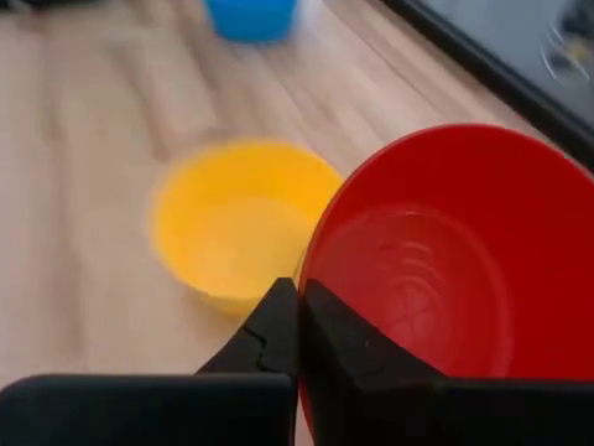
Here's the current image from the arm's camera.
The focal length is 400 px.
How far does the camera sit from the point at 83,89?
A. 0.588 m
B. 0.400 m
B
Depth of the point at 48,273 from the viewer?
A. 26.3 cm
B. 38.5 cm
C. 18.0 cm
A
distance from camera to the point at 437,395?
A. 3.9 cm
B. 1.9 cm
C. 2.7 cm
A
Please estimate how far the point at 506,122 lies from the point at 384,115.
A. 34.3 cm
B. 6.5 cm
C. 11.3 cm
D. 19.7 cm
C
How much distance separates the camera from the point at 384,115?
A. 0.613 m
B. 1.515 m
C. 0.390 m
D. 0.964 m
C
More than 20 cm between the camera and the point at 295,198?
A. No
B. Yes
B
